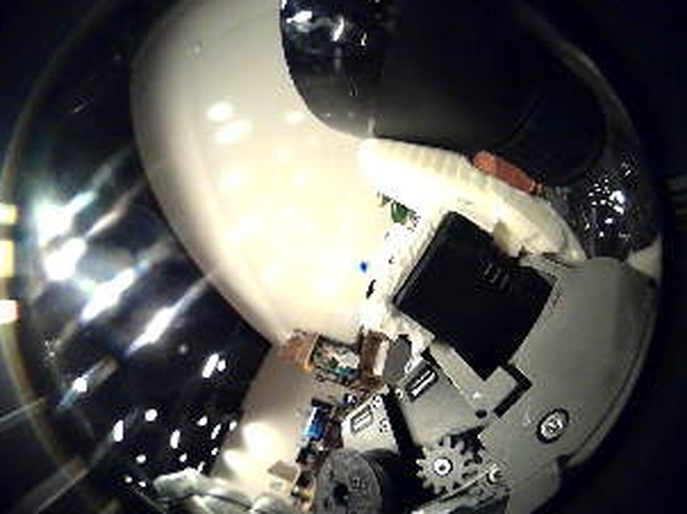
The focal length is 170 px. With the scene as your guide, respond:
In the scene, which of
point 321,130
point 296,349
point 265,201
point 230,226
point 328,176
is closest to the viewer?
point 321,130

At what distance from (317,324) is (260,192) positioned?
5.756 feet

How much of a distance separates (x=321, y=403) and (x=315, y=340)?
3.28 meters

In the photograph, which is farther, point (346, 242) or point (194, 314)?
point (194, 314)

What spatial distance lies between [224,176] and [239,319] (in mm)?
4582

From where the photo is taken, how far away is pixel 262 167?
2.969 ft

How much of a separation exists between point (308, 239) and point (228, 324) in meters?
4.36

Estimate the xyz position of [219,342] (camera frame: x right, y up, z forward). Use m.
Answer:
(-3.246, -2.243, 3.603)

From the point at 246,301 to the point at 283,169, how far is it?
107.71 inches

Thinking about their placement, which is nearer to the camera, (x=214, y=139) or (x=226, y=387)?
(x=214, y=139)

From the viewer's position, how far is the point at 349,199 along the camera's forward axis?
2.925 feet

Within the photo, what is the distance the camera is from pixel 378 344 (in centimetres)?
146.3

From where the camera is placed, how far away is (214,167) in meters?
1.00

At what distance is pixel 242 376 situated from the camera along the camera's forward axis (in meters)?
4.43

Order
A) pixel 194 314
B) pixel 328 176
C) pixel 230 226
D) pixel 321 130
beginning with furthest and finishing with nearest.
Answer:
pixel 194 314, pixel 230 226, pixel 328 176, pixel 321 130

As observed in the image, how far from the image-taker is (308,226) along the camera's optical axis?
1112 mm

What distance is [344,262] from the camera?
1.23 metres

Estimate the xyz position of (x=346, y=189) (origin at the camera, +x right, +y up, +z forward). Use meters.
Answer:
(0.017, 0.349, 0.859)

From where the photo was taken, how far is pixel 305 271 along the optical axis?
1.46 m

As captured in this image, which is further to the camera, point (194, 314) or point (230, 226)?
point (194, 314)

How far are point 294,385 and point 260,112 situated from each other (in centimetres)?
666.1

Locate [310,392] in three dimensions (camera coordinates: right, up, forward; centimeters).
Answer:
(-107.4, -439.2, 462.8)

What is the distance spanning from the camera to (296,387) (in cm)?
475.3
